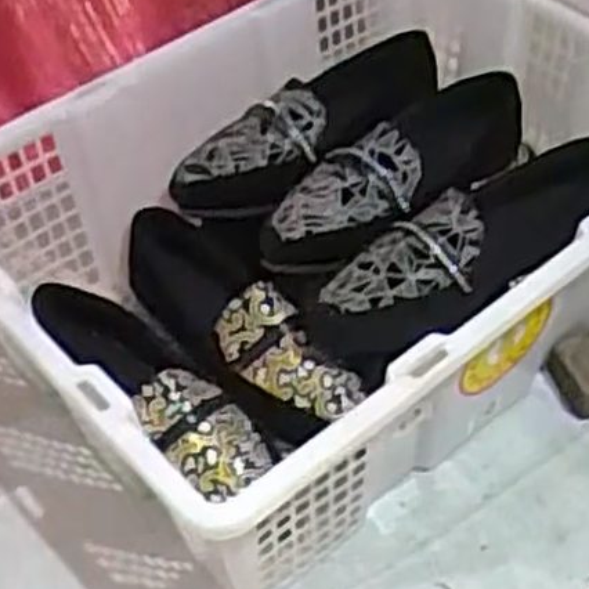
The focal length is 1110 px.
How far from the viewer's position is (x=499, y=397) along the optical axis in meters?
0.75

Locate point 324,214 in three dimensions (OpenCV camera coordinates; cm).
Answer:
(2.1, -5.5, 77.1)

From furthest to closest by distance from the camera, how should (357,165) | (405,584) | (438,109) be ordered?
(438,109)
(357,165)
(405,584)

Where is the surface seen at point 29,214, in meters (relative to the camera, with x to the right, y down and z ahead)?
(-0.187, -0.056, 0.805)

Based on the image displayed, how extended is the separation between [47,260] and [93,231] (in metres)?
0.04

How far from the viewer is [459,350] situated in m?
0.61

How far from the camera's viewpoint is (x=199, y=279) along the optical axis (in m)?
0.85

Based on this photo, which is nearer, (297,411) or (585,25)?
(297,411)

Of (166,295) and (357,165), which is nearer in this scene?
(357,165)

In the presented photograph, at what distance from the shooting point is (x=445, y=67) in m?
0.91

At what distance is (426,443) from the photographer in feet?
2.37

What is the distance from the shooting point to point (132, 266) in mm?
853

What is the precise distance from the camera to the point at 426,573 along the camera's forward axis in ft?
2.29

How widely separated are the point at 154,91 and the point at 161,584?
0.34 metres

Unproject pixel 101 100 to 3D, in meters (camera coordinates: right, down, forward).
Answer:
(-0.131, -0.133, 0.775)

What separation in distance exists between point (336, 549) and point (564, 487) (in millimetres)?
162

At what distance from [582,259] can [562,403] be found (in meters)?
0.15

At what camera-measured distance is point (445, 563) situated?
2.303 ft

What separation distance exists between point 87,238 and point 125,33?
259 mm

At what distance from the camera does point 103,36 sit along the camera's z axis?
1.01m

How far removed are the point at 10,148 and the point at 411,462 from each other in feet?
1.11

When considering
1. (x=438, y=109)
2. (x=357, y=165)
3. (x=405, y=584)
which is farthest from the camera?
(x=438, y=109)
